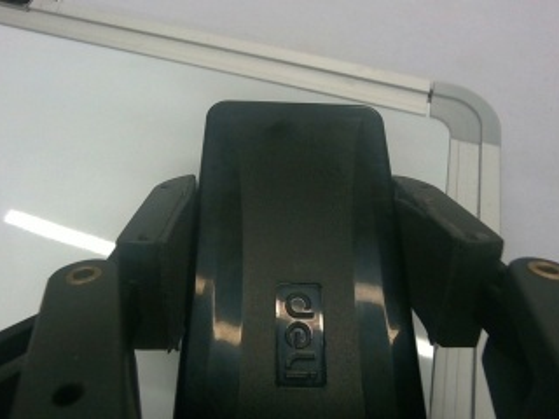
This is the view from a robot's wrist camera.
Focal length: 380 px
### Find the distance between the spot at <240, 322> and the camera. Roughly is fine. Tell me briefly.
Estimated at 7 centimetres.

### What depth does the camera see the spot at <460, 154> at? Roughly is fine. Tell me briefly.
That's 14 centimetres.

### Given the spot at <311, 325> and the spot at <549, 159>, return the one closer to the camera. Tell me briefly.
The spot at <311, 325>, I think.

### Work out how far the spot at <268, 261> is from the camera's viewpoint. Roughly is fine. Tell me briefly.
About 8 centimetres from the camera.

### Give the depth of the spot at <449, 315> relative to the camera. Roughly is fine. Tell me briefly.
It's about 7 centimetres away.

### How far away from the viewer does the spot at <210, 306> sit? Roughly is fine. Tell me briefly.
Maybe 8 centimetres.

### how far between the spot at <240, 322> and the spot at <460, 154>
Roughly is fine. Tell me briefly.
Just about 10 centimetres.

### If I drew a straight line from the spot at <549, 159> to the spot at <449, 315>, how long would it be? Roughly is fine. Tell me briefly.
Best guess: 11 centimetres.

